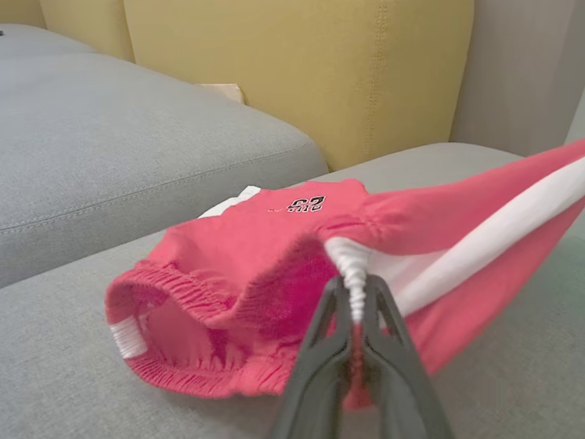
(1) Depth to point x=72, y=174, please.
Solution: About 53.9 cm.
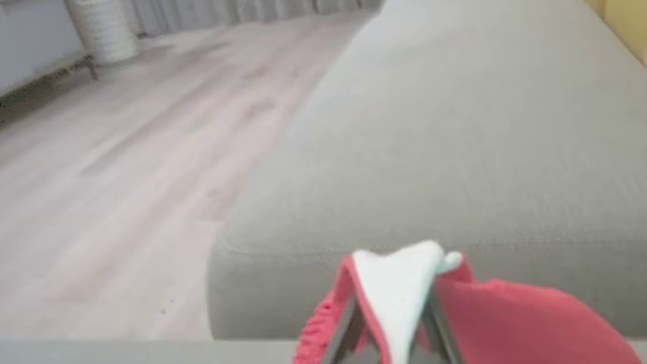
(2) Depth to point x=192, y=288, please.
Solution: About 107.7 cm.
